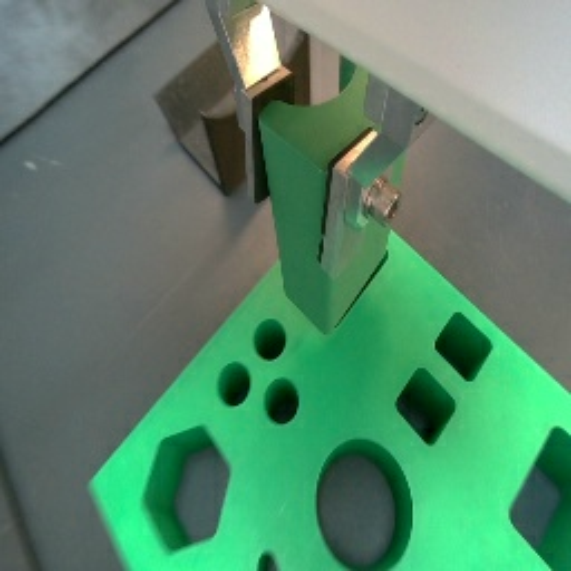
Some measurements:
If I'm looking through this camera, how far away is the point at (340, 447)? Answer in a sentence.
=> The z-distance from the camera to the point at (340, 447) is 21.0 centimetres.
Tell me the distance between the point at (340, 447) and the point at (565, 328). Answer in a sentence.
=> The point at (340, 447) and the point at (565, 328) sit about 19.4 centimetres from each other.
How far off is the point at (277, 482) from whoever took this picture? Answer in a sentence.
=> The camera sees the point at (277, 482) at a depth of 20.0 centimetres.
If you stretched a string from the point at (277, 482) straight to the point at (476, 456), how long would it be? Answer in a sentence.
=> Taking depth into account, the point at (277, 482) and the point at (476, 456) are 11.2 centimetres apart.
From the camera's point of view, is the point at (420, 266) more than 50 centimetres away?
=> no
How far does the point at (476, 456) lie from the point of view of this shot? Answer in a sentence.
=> From the viewpoint of this photo, the point at (476, 456) is 19.4 centimetres away.
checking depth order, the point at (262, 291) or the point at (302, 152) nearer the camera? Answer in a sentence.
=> Between the point at (262, 291) and the point at (302, 152), the one that comes first in depth is the point at (302, 152).
